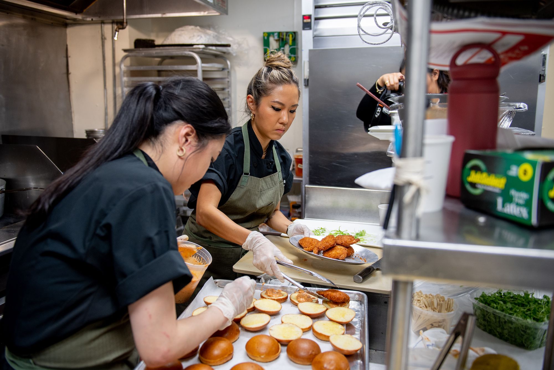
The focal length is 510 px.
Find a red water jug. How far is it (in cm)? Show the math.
Location: (472, 109)
Endpoints: (457, 196), (482, 44)
Size in the image = sqrt((482 - 457)^2 + (196 - 44)^2) = 154 px
True size: about 25.9 cm
Depth = focal length * true size / size in the image = 510 * 25.9 / 154 = 85.8 cm
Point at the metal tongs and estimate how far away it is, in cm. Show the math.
Location: (300, 285)
Endpoints: (277, 262), (337, 286)
Size in the image = sqrt((337 - 277)^2 + (286 - 262)^2) = 65 px
True size: about 20.1 cm
Depth = focal length * true size / size in the image = 510 * 20.1 / 65 = 157.7 cm
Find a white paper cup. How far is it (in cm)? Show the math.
Location: (436, 170)
Endpoints: (432, 211), (438, 135)
Size in the image = sqrt((438 - 432)^2 + (211 - 135)^2) = 76 px
True size: about 12.0 cm
Depth = focal length * true size / size in the image = 510 * 12.0 / 76 = 80.5 cm
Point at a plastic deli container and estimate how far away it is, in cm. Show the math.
Location: (509, 325)
Endpoints: (473, 309), (545, 342)
Size in the image = sqrt((545 - 473)^2 + (342 - 309)^2) = 79 px
True size: about 18.3 cm
Depth = focal length * true size / size in the image = 510 * 18.3 / 79 = 118.1 cm
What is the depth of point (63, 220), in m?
1.082
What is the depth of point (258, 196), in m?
2.131
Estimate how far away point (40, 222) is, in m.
1.128
